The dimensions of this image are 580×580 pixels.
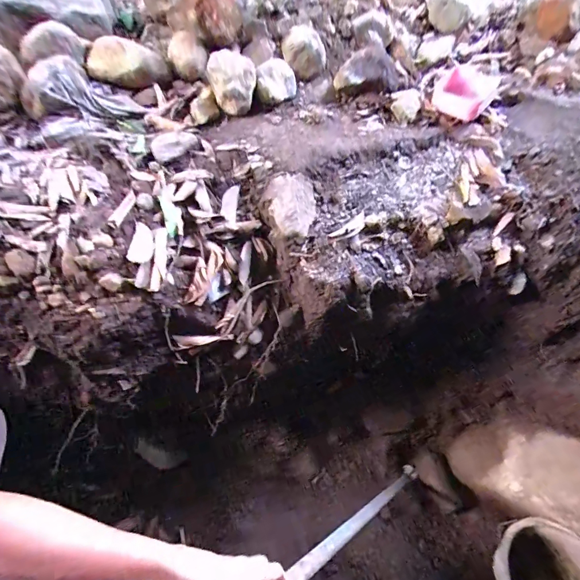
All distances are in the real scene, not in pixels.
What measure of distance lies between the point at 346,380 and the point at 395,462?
49.0cm

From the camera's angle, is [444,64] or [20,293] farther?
[444,64]

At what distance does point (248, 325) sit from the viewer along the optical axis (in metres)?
0.744

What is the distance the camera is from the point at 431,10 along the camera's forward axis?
1046 millimetres

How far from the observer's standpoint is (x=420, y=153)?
82.9 centimetres

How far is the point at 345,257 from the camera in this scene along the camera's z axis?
72.8cm

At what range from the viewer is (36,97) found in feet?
2.635

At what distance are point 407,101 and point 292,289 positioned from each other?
553mm

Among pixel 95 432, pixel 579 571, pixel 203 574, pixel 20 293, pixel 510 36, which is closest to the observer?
pixel 203 574

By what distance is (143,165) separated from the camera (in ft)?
2.615

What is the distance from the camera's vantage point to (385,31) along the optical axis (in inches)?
38.27

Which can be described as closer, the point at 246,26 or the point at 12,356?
the point at 12,356

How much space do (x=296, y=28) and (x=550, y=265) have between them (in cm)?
80.9

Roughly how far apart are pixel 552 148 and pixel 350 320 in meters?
0.571

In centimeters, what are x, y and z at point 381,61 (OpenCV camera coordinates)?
(23.0, -57.5, 91.4)

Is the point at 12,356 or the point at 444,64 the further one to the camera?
the point at 444,64

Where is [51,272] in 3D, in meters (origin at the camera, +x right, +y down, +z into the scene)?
(-0.418, -0.031, 0.635)

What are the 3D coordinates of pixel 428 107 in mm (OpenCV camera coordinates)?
(333, -439, 872)

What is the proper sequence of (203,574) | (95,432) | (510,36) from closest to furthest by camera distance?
(203,574) < (95,432) < (510,36)

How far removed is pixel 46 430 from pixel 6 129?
632 mm

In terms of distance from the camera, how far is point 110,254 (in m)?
0.655

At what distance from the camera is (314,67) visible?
0.895 m

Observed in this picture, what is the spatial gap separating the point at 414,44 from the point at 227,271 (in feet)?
2.744
